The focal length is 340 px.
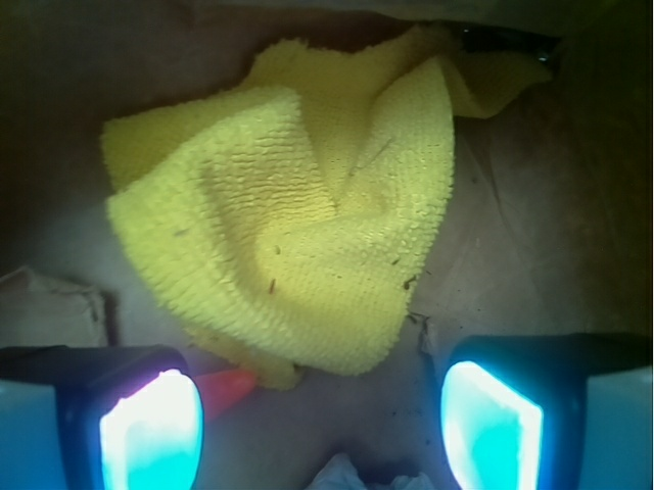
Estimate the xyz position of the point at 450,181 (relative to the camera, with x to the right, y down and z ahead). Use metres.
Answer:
(0.035, -0.017, 0.083)

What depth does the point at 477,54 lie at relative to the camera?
0.094 metres

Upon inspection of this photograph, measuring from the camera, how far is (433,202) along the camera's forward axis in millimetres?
82

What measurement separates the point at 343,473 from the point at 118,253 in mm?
99

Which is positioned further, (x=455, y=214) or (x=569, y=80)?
(x=455, y=214)

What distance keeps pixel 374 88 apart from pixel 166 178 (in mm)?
66

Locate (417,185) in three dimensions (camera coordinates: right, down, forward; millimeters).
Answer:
(26, -16, 82)

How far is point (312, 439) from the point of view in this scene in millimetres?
109

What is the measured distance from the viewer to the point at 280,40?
0.299ft

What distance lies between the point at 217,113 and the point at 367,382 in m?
0.096

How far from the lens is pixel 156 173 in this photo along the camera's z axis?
7.2cm

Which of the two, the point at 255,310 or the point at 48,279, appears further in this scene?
the point at 48,279

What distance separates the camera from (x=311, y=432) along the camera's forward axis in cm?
10.9

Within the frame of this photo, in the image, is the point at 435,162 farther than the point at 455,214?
No

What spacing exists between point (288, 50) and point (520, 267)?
0.364 ft

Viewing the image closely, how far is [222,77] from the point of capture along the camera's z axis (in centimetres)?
9.7

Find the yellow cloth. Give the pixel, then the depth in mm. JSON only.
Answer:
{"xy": [296, 235], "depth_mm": 88}

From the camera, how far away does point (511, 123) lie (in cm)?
11.5
